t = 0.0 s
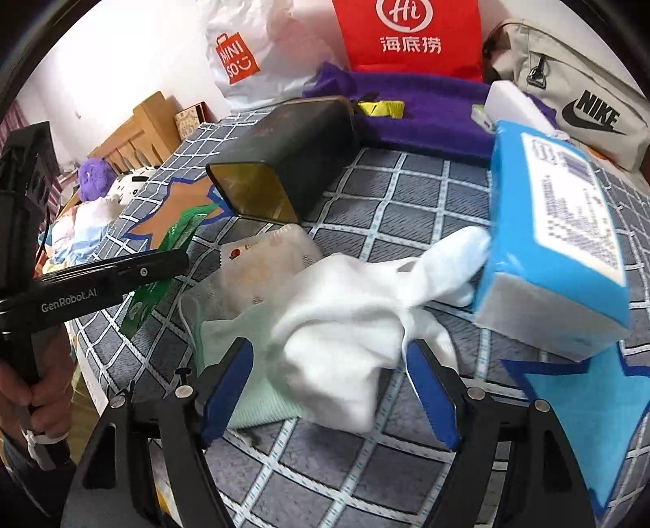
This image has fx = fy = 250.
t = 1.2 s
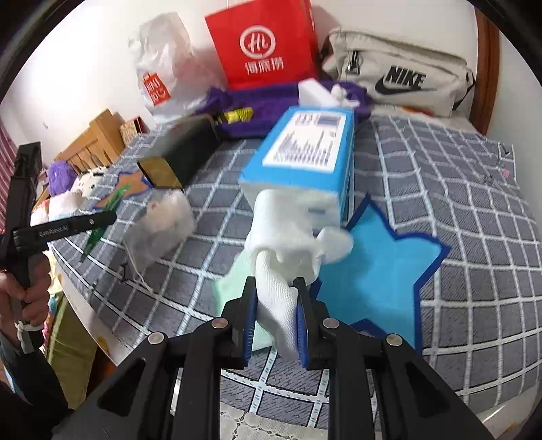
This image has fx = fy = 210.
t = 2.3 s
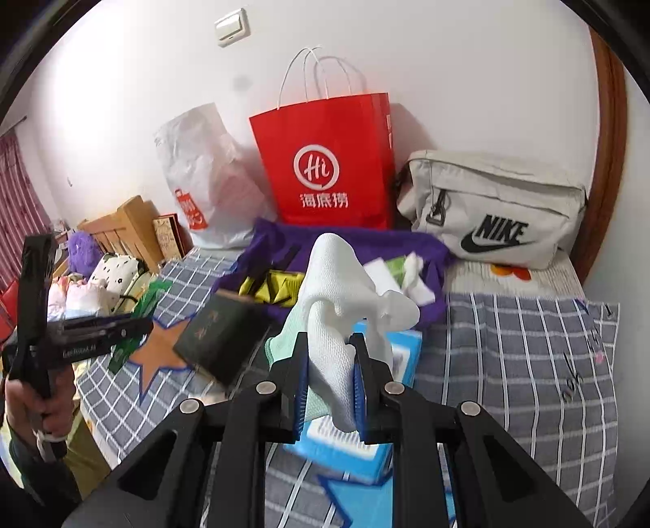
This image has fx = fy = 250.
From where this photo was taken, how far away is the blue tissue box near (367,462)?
16.4 cm.

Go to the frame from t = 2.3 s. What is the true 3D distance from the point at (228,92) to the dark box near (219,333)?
54.5 cm.

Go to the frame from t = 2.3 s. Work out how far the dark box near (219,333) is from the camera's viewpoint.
28.9 cm.

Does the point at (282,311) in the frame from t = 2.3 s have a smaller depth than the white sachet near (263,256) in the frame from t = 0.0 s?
No.

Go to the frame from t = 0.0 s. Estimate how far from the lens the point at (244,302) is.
15.6 cm.

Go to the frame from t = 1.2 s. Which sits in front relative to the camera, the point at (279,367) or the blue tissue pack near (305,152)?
The point at (279,367).

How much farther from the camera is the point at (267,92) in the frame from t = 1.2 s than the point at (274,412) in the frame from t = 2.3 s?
35.1 cm.

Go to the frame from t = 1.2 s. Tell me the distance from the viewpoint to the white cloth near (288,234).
12.1 cm.

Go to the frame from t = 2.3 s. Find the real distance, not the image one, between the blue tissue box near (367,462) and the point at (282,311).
22.6 cm.

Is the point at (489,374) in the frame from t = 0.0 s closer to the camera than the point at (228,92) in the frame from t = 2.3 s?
Yes.

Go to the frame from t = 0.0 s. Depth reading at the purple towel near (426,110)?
26.1 cm.

